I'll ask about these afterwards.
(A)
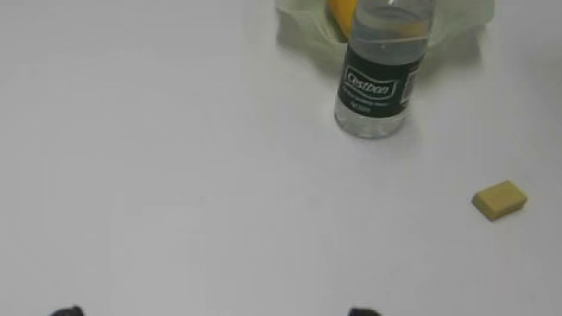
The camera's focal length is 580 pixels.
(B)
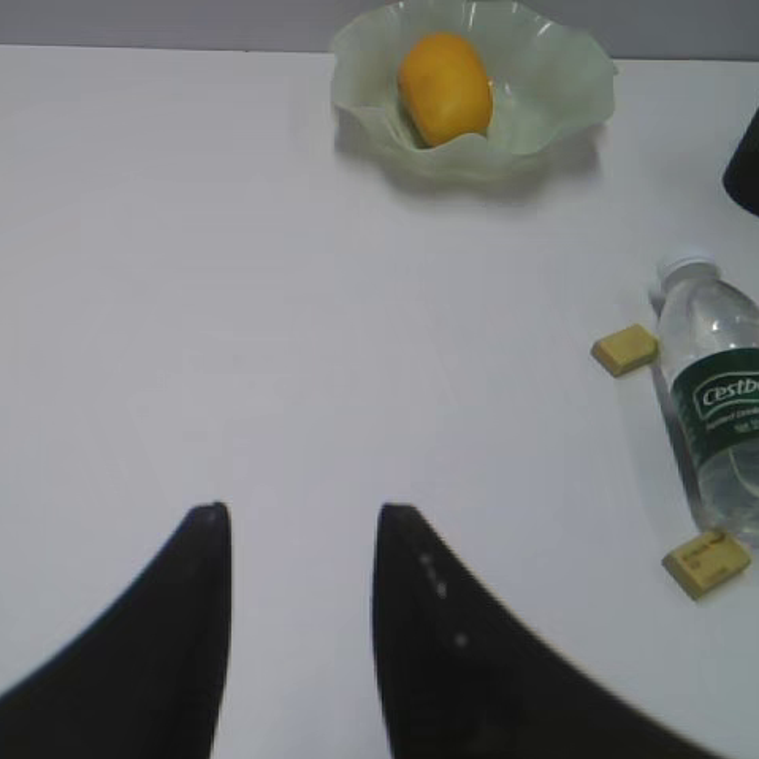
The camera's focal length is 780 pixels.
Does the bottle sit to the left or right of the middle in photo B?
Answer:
Right.
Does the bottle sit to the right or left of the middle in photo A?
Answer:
Right.
